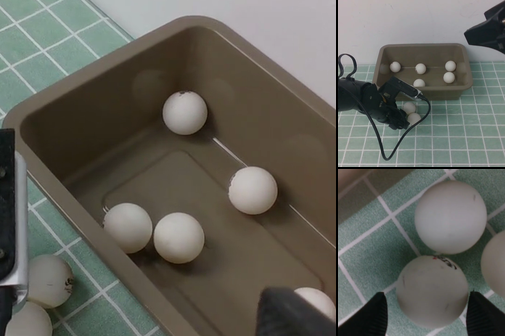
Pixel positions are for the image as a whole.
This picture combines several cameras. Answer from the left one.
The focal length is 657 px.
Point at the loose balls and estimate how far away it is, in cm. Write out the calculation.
Location: (50, 281)
Opposite edges: (50, 308), (52, 254)
Size in the image = √((52 − 50)² + (308 − 254)²) = 54 px
Physical size ≈ 4.2 cm
Distance = focal length × physical size / size in the image = 657 × 4.2 / 54 = 51.1 cm
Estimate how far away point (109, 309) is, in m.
0.52
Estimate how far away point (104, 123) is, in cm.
58.9
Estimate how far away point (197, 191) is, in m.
0.59
